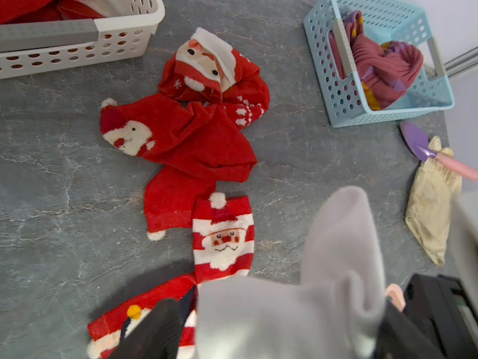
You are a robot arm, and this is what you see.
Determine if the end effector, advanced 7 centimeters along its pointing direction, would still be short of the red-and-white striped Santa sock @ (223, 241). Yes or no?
yes

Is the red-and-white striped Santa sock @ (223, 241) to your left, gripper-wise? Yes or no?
yes

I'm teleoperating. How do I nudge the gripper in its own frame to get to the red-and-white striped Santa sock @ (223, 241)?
left 5.1 centimeters, down 13.1 centimeters and forward 17.8 centimeters

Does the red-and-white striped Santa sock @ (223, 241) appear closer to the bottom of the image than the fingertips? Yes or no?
no

